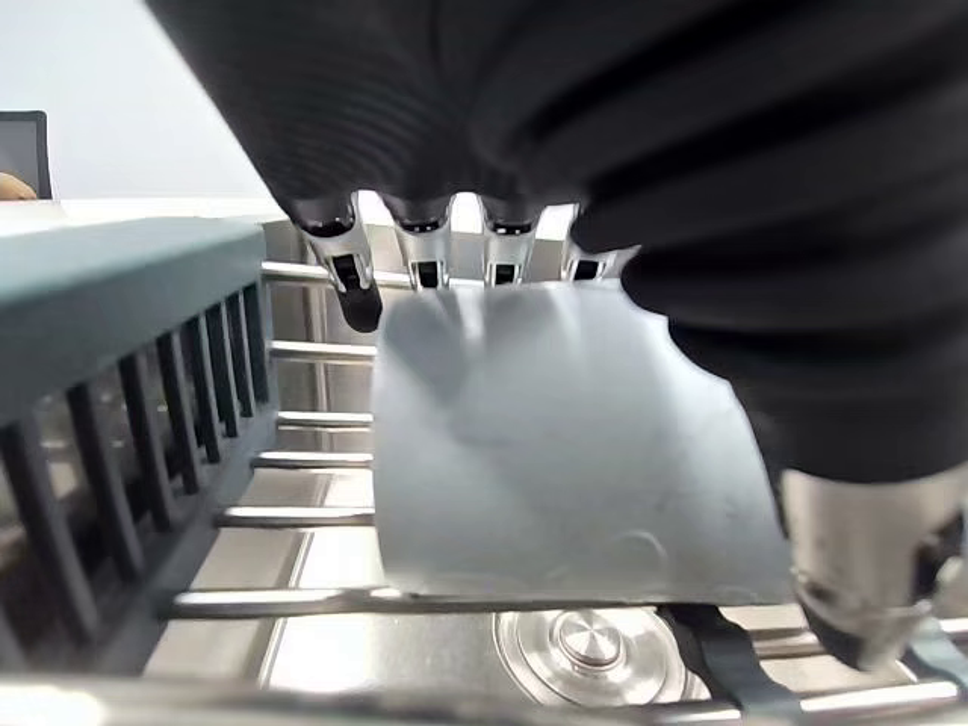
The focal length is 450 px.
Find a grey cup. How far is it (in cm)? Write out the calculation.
Pixel: (560, 439)
Endpoints: (581, 282), (581, 601)
Apparent span = 601 - 282 = 319 px
Actual span ≈ 7.9 cm
Depth = focal length × actual span / apparent span = 450 × 7.9 / 319 = 11.1 cm
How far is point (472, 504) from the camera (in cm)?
10.1
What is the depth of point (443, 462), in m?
0.10
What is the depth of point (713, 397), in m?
0.11
